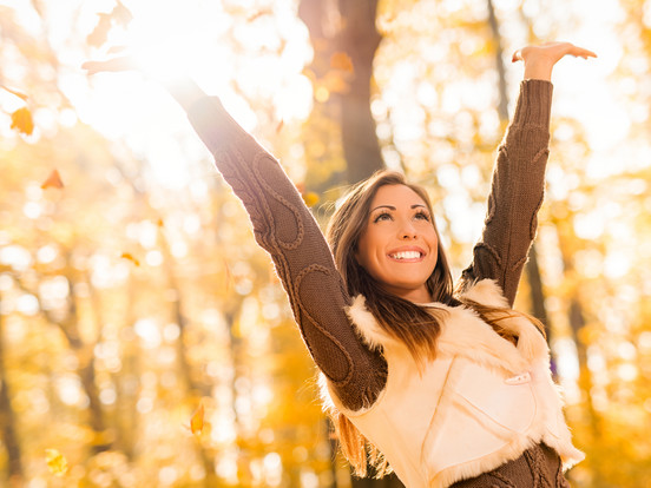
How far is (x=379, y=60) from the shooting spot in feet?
29.1

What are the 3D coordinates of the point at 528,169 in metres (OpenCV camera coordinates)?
(0.80, -0.29, 2.27)

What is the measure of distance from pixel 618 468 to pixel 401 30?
6.20 m

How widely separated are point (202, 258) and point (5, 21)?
6.05 metres

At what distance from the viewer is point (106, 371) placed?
15.4 m

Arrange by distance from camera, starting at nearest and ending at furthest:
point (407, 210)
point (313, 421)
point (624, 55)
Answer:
point (407, 210)
point (313, 421)
point (624, 55)

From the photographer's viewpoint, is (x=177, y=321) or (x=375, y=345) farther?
(x=177, y=321)

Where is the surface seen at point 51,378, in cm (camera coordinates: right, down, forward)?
(-741, 366, 1656)

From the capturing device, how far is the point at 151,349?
16.6 meters

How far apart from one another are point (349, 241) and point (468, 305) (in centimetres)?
51

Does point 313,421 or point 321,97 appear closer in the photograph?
point 321,97

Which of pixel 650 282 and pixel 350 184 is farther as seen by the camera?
pixel 650 282

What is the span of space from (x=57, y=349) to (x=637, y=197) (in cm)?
1110

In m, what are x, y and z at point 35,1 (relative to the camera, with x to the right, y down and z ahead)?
(-1.66, -1.40, 3.52)

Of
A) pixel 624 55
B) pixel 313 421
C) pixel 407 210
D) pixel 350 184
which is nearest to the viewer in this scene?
pixel 407 210

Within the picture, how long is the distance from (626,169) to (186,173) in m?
7.64

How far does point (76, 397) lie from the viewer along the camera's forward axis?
19.8m

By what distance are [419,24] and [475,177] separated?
10.00 ft

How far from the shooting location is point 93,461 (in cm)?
729

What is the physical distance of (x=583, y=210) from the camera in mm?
7393

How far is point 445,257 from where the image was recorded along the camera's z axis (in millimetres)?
2455

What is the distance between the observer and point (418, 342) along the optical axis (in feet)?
5.94

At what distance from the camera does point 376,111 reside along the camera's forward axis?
8034 mm
